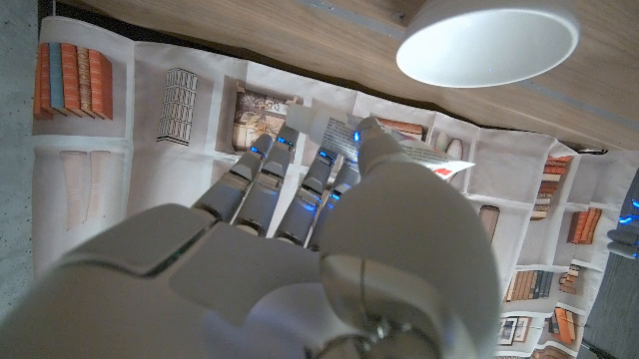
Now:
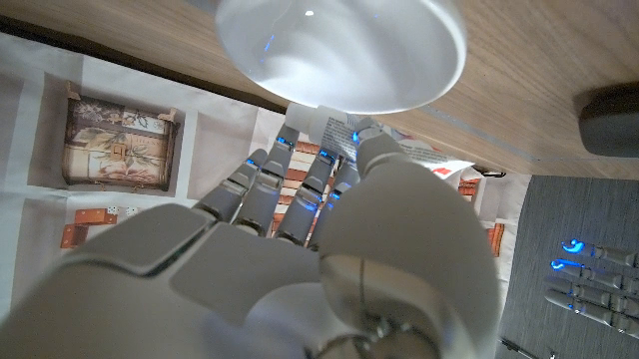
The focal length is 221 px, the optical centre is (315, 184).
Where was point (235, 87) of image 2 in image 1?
[341, 76]
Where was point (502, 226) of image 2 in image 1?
[599, 211]
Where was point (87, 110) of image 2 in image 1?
[247, 99]
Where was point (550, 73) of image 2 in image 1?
out of view
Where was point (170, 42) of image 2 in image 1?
[310, 45]
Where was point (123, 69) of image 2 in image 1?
[268, 68]
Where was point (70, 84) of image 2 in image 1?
[239, 82]
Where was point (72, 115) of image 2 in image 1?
[239, 103]
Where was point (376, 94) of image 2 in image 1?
[491, 71]
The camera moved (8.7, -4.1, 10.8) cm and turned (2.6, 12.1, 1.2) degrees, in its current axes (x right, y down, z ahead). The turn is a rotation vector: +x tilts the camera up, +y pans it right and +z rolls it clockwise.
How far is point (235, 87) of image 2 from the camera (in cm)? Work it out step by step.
In image 1: (341, 76)
Lens distortion: small, but non-square pixels can throw off triangulation
Estimated depth ~ 39.4 cm
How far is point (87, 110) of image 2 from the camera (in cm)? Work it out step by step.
In image 1: (247, 99)
Lens distortion: small
Without the rotation = (247, 99) rotated by (-2.6, -12.1, -1.2) degrees = (191, 105)
Parallax in x = 191 - 87 = 104 px
Pixels from centre = 191 - 315 = -124 px
Depth = (focal length * move right - pixels from centre * move ahead) / parallax = (221 * 8.7 - (-124) * 10.8) / 104 = (1922.7 - (-1339.2)) / 104 = 3261.9 / 104 = 31.4 cm
